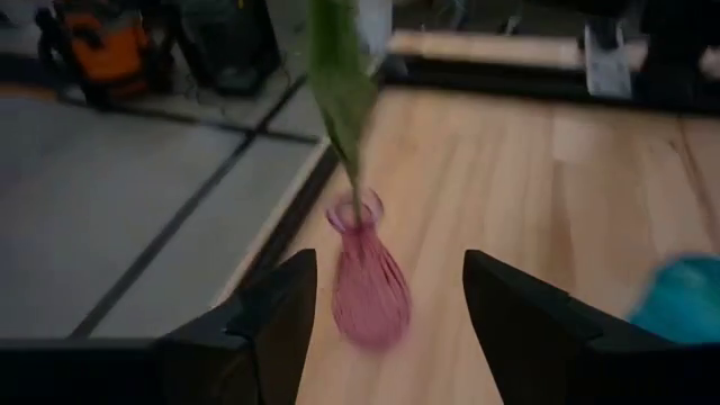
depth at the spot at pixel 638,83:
0.45 m
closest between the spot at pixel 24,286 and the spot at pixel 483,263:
the spot at pixel 483,263
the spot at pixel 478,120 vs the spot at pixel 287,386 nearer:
the spot at pixel 287,386
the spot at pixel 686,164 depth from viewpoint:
0.38 m
